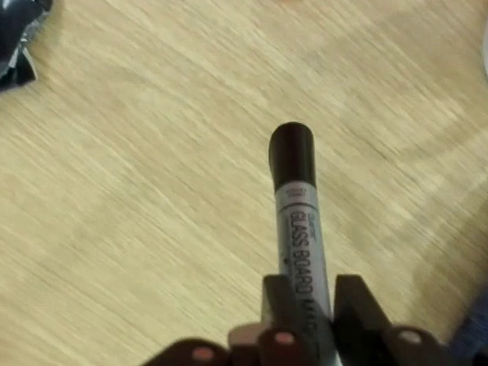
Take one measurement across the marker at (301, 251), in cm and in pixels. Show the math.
Real size ~ 1.4 cm
Endpoints: (279, 254), (323, 250)
Size in pixels = sqrt((323 - 279)**2 + (254 - 250)**2) = 44 px
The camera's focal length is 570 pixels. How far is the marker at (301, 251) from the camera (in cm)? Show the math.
Distance = focal length * real size / size in pixels = 570 * 1.4 / 44 = 18.1 cm
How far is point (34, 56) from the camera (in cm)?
33.0
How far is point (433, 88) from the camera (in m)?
0.318
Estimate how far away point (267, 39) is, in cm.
31.6
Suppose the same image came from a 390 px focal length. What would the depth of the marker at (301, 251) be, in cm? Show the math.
Distance = focal length * real size / size in pixels = 390 * 1.4 / 44 = 12.4 cm
